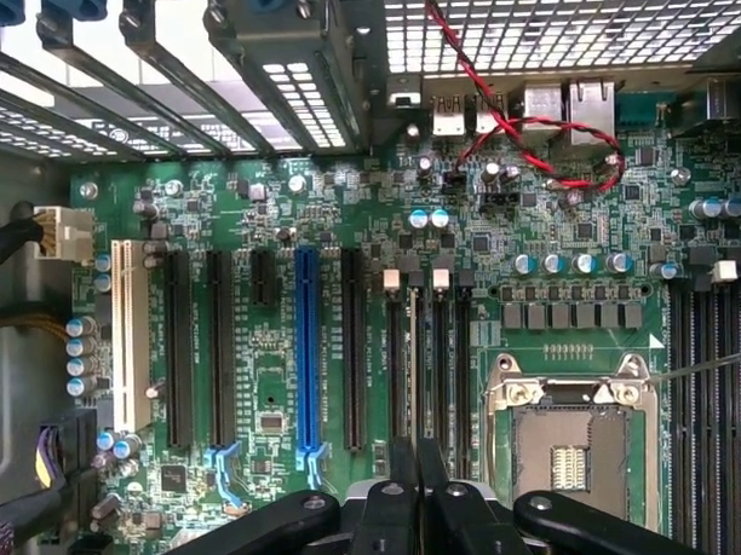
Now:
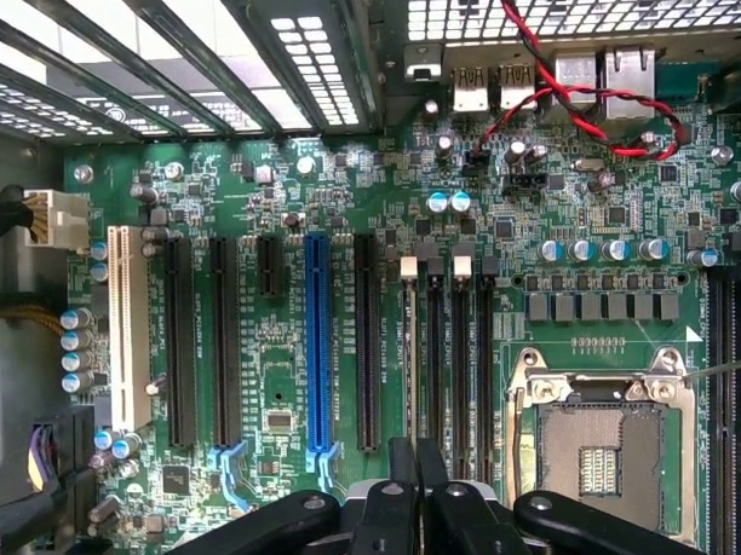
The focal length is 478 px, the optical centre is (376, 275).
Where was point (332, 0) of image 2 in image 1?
[315, 50]
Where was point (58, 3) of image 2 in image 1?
[76, 52]
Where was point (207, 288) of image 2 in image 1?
[204, 298]
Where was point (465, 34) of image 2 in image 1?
[441, 67]
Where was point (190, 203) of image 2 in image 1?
[189, 218]
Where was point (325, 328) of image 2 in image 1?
[314, 335]
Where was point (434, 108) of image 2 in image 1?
[415, 131]
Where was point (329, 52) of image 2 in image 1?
[315, 89]
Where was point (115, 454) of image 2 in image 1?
[116, 454]
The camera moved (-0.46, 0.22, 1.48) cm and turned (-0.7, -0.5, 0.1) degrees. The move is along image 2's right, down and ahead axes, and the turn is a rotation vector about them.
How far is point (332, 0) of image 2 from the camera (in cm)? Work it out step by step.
Match in image 1: (315, 50)
Lens distortion: small
Without the rotation = (315, 50) rotated by (0.7, 0.5, -0.1) degrees = (318, 43)
Parallax in y = 43 - 0 = 43 px
Pixels from centre = 43 - 275 = -232 px
Depth = (focal length · move down - pixels from centre · move ahead) / parallax = (478 · 0.22 - (-232) · 1.48) / 43 = (105.16 - (-343.36)) / 43 = 448.52 / 43 = 10.4 cm
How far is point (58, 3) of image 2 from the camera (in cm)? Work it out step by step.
Match in image 1: (76, 52)
Lens distortion: small
Without the rotation = (76, 52) rotated by (0.7, 0.5, -0.1) degrees = (80, 47)
Parallax in y = 47 - 3 = 44 px
Pixels from centre = 47 - 275 = -228 px
Depth = (focal length · move down - pixels from centre · move ahead) / parallax = (478 · 0.22 - (-228) · 1.48) / 44 = (105.16 - (-337.44)) / 44 = 442.6 / 44 = 10.1 cm
